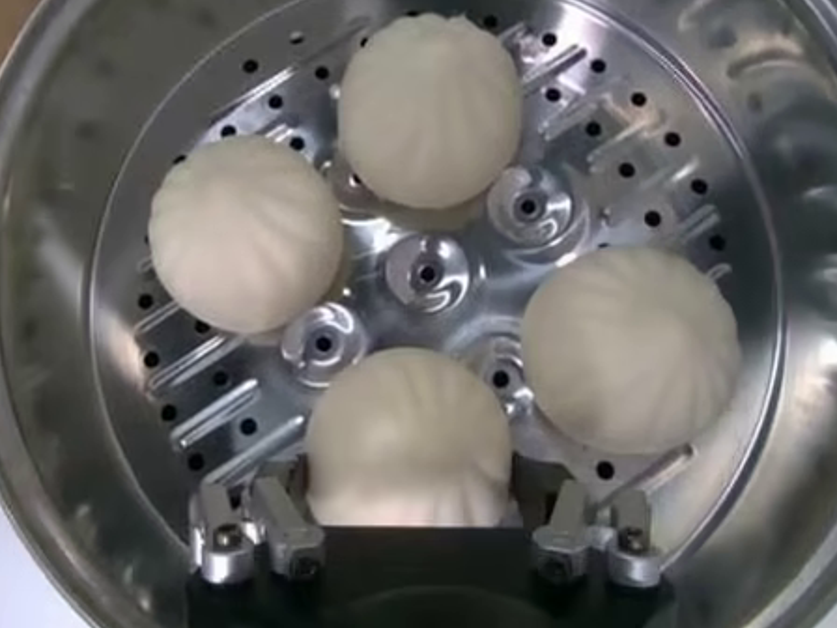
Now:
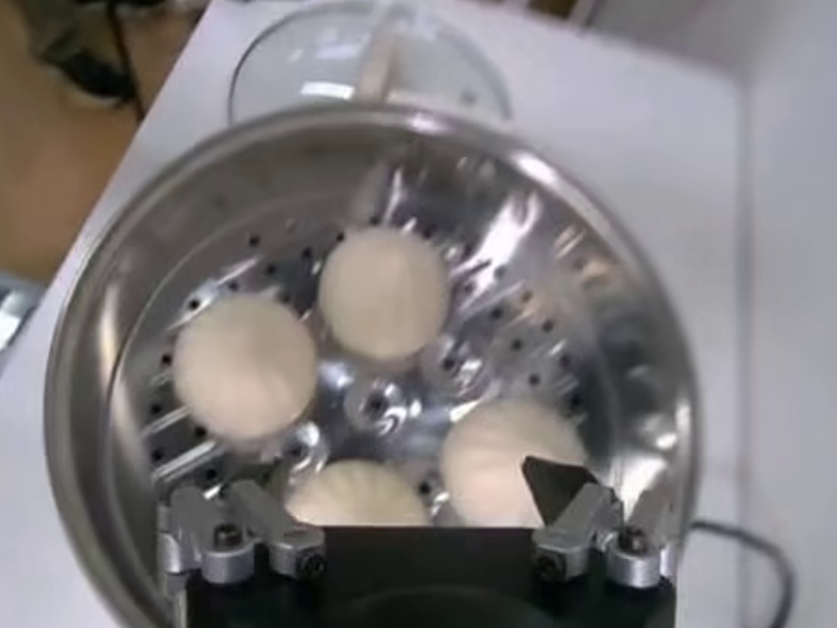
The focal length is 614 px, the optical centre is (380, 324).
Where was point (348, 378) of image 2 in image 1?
[387, 239]
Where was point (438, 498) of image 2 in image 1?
[517, 394]
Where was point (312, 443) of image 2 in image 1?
[346, 331]
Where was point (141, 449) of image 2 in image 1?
[132, 355]
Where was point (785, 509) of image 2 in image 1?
out of view
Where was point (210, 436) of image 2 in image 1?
[214, 330]
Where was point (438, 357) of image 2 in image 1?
[510, 199]
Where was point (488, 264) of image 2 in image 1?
[581, 56]
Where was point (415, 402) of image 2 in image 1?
[481, 264]
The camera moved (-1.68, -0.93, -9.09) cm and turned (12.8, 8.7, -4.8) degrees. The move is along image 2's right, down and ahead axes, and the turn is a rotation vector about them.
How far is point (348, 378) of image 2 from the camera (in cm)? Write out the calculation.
Match in image 1: (387, 239)
Lens distortion: small
With the camera's turn undone = (387, 239) rotated by (-12.8, -8.7, 4.8) degrees = (295, 374)
Parallax in x = 295 - 348 = -53 px
Pixels from centre = 295 - 380 = -85 px
Depth = (focal length * move right - pixels from centre * move ahead) / parallax = (614 * (-1.68) - (-85) * (-9.09)) / (-53) = (-1031.52 - 772.65) / (-53) = -1804.17 / (-53) = 34.0 cm
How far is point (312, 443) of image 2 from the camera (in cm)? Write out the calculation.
Match in image 1: (346, 331)
Lens distortion: small
With the camera's turn undone = (346, 331) rotated by (-12.8, -8.7, 4.8) degrees = (242, 465)
Parallax in x = 242 - 312 = -70 px
Pixels from centre = 242 - 380 = -138 px
Depth = (focal length * move right - pixels from centre * move ahead) / parallax = (614 * (-1.68) - (-138) * (-9.09)) / (-70) = (-1031.52 - 1254.42) / (-70) = -2285.94 / (-70) = 32.7 cm
